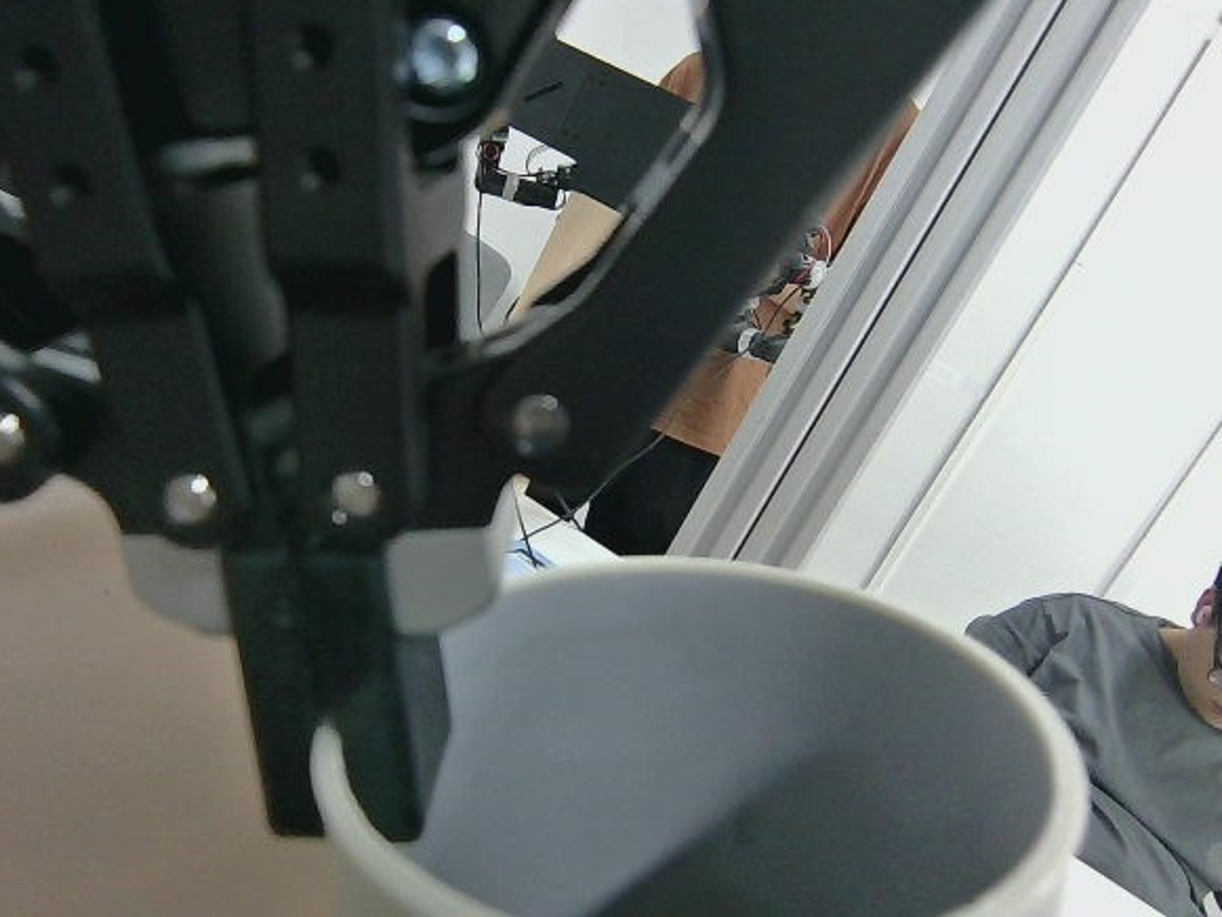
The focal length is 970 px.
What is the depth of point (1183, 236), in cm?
203.6
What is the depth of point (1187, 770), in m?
1.297
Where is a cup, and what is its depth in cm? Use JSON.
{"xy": [690, 737], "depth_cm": 15.5}
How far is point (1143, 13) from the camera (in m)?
0.412
